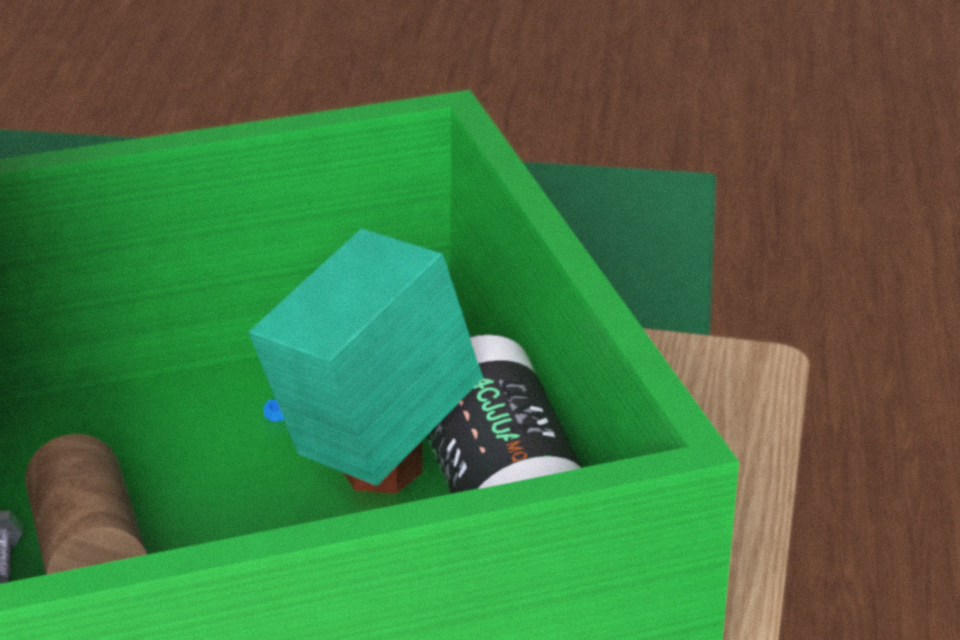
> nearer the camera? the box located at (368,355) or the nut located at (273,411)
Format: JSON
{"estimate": "box"}
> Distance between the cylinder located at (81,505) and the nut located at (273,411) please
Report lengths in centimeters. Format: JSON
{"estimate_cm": 15.6}
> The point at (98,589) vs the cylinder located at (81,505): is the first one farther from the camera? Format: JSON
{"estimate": false}
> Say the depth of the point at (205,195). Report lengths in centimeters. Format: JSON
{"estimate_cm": 97.4}
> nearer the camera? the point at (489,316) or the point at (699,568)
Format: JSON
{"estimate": "point at (699,568)"}
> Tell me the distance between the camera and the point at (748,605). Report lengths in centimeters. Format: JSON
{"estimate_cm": 88.7}
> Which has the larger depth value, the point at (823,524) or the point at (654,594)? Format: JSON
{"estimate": "point at (823,524)"}
